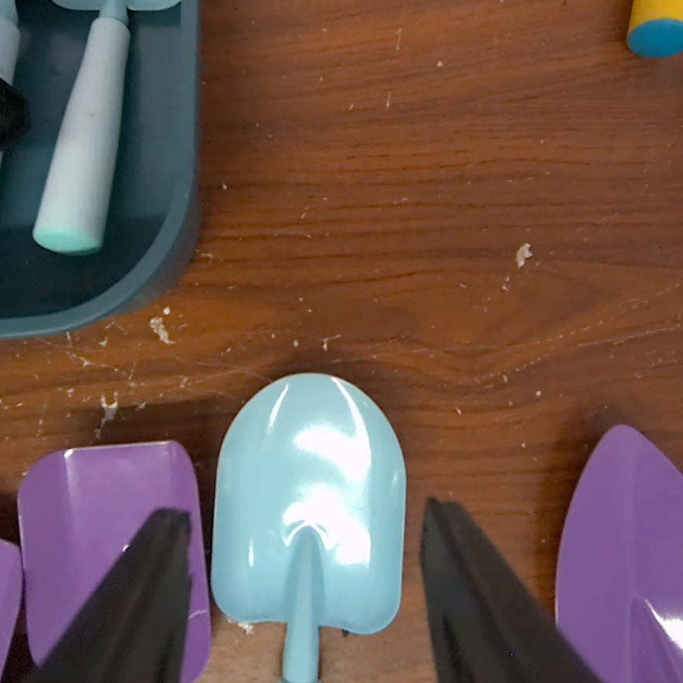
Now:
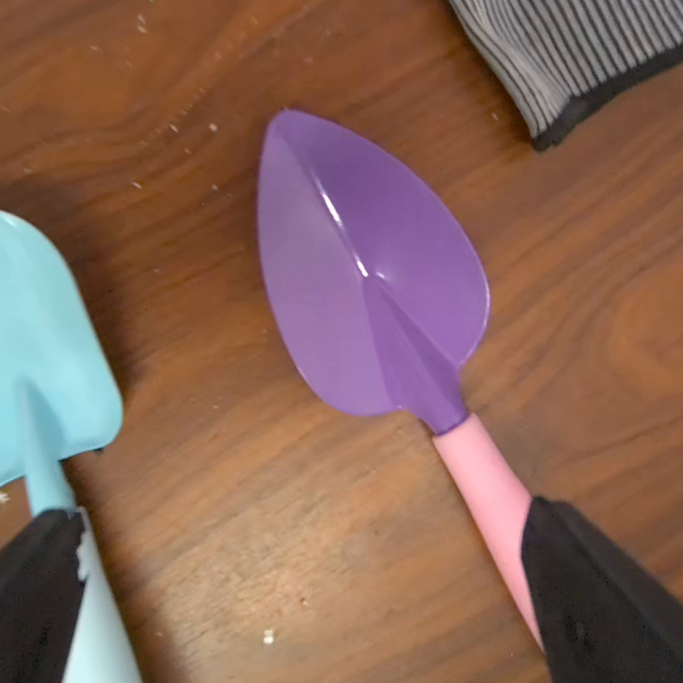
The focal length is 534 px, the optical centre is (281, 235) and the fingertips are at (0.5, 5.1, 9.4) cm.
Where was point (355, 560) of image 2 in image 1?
out of view
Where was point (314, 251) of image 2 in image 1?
[608, 552]
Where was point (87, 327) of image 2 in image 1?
[400, 523]
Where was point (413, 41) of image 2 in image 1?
out of view
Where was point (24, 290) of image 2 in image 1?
[355, 465]
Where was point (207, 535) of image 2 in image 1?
out of view
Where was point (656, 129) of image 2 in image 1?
out of view
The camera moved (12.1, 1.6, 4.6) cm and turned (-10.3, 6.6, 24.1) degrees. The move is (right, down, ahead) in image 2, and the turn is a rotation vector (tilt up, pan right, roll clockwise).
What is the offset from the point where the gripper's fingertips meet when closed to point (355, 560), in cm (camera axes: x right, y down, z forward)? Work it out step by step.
Same point in image 1: out of view, so can't triangulate
Depth ≈ 19.4 cm
Right of the camera ≈ 2.6 cm
Down from the camera ≈ 11.1 cm
From the fingertips = (right, down, depth) - fingertips = (2.6, 11.1, 19.4) - (0.5, 5.1, 9.4) = (2.1, 6.0, 10.0) cm
Between the fingers? no
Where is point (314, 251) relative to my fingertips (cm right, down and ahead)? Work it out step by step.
Same point in image 1: (608, 552)
Lens distortion: small
With the camera's turn undone = (608, 552) rotated by (10.3, -6.6, -24.1) degrees = (582, 295)
Disparity in x = 582 - 314 = 268 px
Pixels from centre = 582 - 281 = 301 px
Depth = (focal length · move right - pixels from centre · move ahead) / disparity = (534 · 12.1 - 301 · 4.6) / 268 = (6461.4 - 1384.6) / 268 = 5076.8 / 268 = 18.9 cm
Right of the camera = (x - centre x) · depth / focal length = (314 - 281) · 18.9 / 534 = 1.2 cm
Down from the camera = (y - centre y) · depth / focal length = (251 - 235) · 18.9 / 534 = 0.6 cm
From the fingertips = (right, down, depth) - fingertips = (1.2, 0.6, 18.9) - (0.5, 5.1, 9.4) = (0.7, -4.5, 9.5) cm
Between the fingers? no
